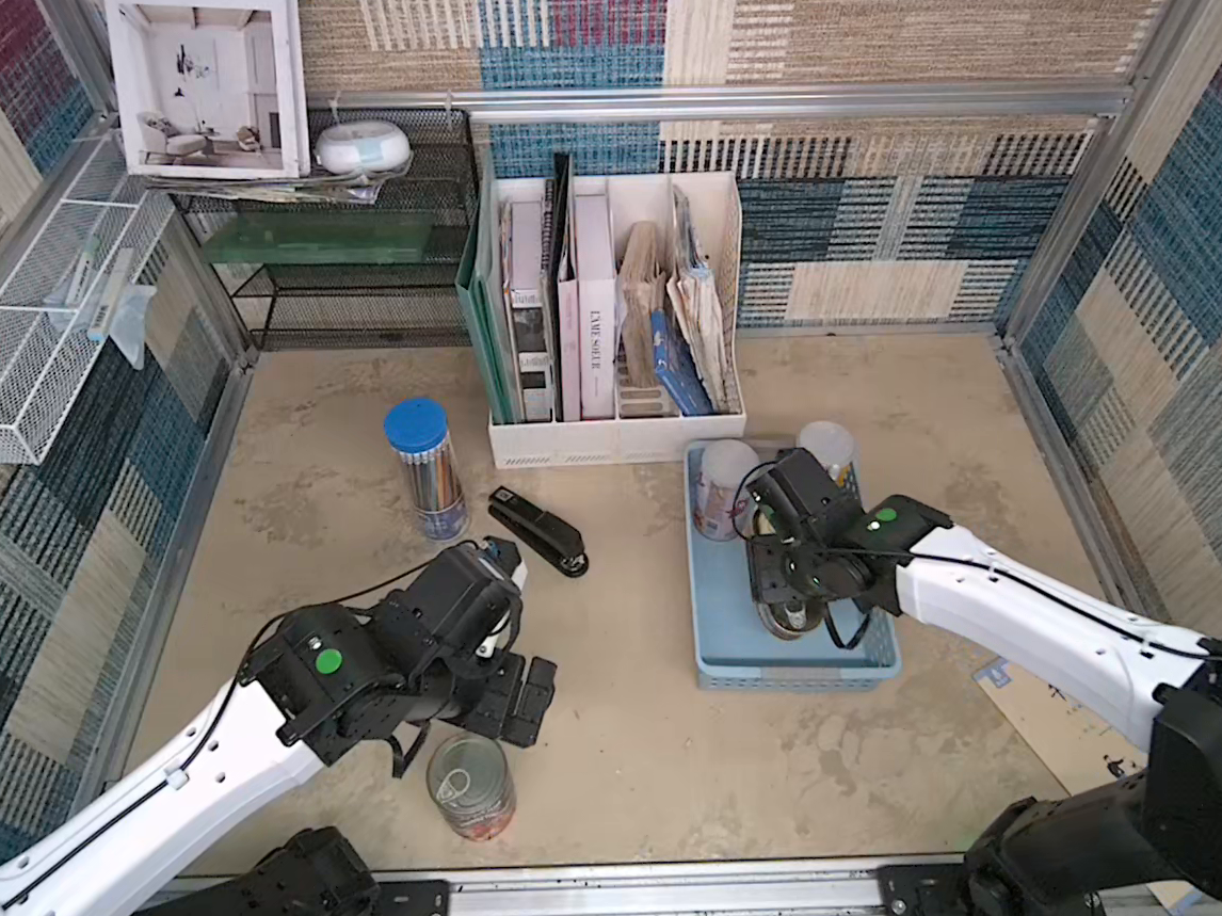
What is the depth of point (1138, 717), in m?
0.455
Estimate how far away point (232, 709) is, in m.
0.463
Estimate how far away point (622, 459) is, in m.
1.073
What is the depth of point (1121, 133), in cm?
98.4
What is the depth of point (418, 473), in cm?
89.7
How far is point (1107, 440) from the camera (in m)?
1.062
